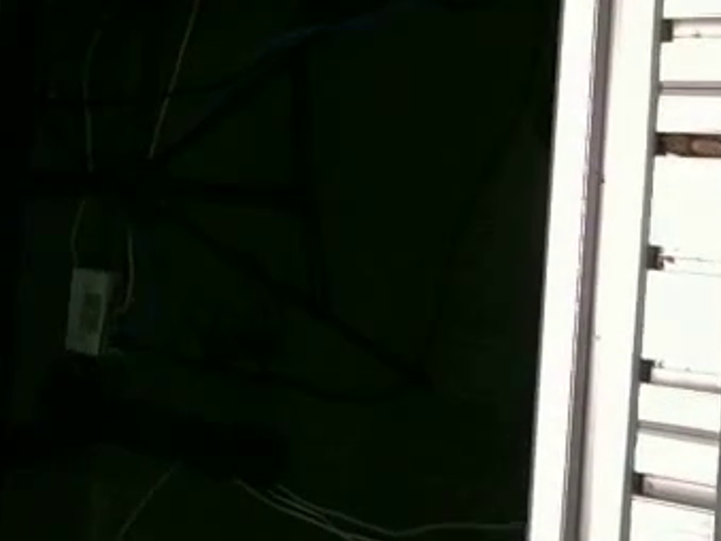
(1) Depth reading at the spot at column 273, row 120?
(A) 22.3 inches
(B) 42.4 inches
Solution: (B) 42.4 inches
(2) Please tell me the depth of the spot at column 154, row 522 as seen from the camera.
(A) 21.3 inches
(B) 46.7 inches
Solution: (B) 46.7 inches
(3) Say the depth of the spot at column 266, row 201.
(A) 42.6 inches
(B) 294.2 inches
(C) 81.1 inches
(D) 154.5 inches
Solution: (A) 42.6 inches
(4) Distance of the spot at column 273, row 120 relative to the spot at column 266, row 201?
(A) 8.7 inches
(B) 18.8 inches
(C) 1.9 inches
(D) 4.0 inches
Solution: (D) 4.0 inches
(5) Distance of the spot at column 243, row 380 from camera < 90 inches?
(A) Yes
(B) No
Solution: (A) Yes
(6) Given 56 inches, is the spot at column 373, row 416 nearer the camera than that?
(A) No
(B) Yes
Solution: (B) Yes
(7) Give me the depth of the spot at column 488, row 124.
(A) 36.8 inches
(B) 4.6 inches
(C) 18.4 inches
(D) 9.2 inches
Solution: (A) 36.8 inches
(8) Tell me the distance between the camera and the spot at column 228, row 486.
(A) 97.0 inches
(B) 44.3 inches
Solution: (B) 44.3 inches
